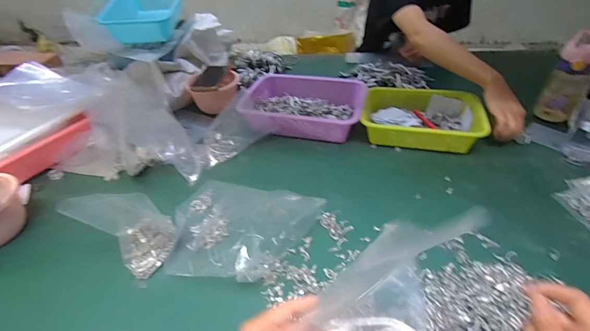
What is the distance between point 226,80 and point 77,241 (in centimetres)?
57.7

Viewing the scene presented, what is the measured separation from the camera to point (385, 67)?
103.3 cm

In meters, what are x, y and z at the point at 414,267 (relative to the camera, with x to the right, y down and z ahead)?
(0.187, 0.160, 0.497)

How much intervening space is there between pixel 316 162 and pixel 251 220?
8.43 inches

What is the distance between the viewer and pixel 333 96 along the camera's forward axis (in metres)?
0.89

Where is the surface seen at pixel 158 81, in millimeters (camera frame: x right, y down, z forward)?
(-369, -227, 858)

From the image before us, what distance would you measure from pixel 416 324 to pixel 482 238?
0.21 metres

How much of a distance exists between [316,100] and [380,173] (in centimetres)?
31.7

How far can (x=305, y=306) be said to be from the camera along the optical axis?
0.986 feet

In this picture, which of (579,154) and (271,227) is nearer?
(271,227)

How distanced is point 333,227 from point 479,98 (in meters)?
0.48

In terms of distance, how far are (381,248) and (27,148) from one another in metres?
0.76

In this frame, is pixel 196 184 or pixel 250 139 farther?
pixel 250 139

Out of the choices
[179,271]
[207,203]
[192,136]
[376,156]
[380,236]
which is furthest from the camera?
[192,136]

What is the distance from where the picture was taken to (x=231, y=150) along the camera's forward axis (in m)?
0.76

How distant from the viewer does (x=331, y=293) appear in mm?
474

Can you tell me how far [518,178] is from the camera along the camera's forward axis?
64.2cm

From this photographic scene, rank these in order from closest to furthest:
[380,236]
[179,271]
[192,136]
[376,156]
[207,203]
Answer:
[179,271] → [380,236] → [207,203] → [376,156] → [192,136]

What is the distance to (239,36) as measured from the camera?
223.2cm

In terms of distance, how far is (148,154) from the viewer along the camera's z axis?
0.73 m

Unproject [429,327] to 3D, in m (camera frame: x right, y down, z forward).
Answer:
(0.177, 0.213, 0.420)

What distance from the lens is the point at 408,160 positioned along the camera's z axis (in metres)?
0.71

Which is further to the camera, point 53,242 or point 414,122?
point 414,122
